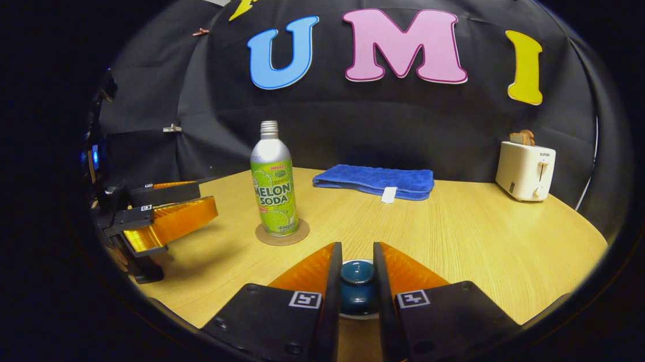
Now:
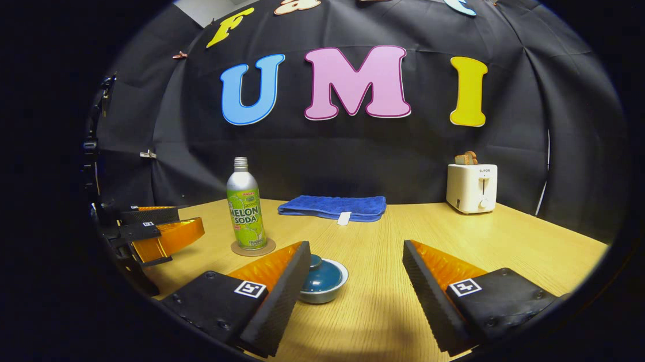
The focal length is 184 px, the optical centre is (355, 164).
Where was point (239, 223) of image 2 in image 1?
[266, 204]
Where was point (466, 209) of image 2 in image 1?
[520, 195]
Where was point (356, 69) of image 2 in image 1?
[403, 30]
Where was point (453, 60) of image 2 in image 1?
[507, 32]
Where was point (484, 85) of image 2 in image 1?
[540, 63]
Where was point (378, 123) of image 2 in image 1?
[429, 90]
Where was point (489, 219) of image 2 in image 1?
[540, 210]
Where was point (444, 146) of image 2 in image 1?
[500, 121]
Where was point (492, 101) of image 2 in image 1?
[548, 82]
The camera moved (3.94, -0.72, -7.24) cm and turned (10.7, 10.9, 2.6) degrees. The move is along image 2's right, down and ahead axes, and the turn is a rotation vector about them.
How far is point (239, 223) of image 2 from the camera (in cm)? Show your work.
Same point in image 1: (266, 204)
Lens distortion: too large to triangulate
Estimated depth: about 27.5 cm
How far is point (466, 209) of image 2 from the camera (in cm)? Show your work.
Same point in image 1: (520, 195)
Lens distortion: too large to triangulate
Estimated depth: about 48.9 cm
